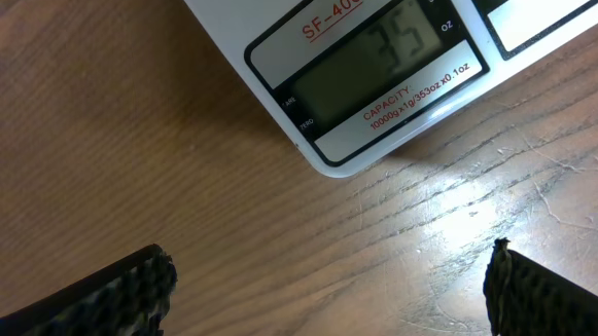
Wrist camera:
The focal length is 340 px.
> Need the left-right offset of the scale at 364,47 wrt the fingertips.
1.2 cm to the right
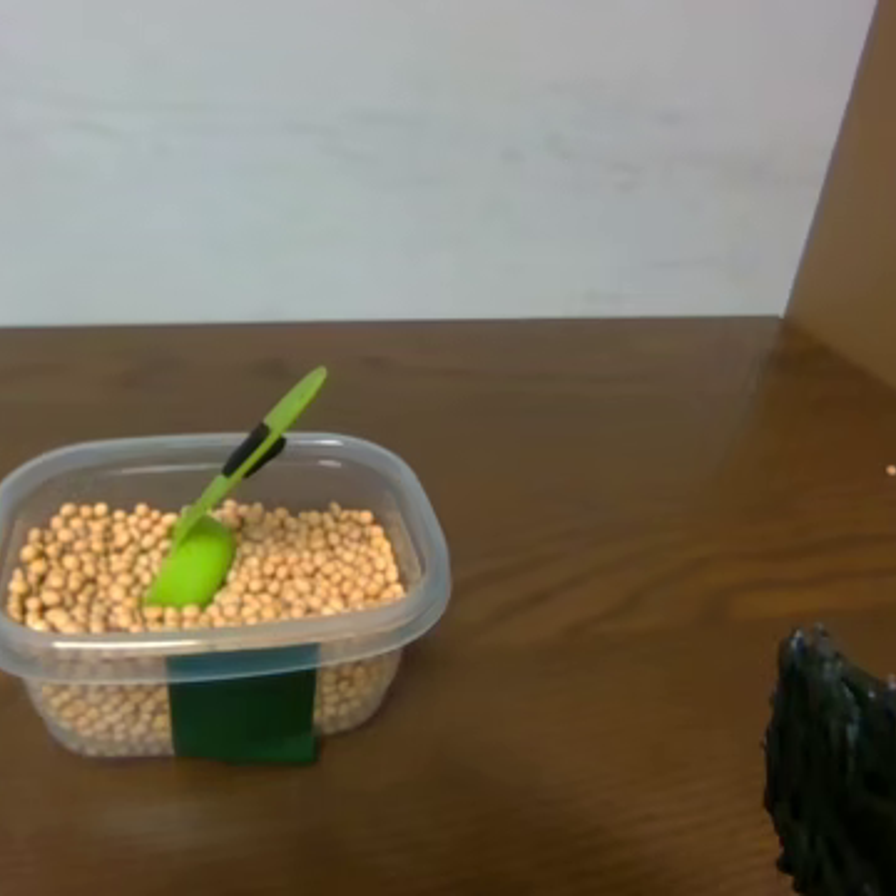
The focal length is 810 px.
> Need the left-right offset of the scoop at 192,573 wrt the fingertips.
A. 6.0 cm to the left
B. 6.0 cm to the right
A.
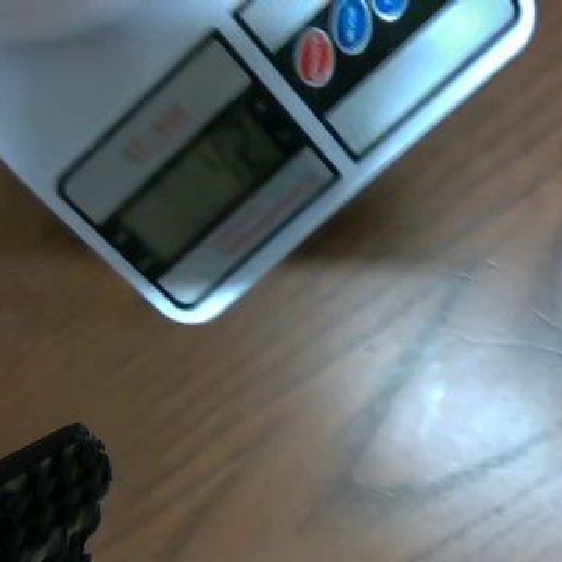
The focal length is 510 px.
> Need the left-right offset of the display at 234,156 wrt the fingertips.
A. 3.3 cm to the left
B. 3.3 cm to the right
A.
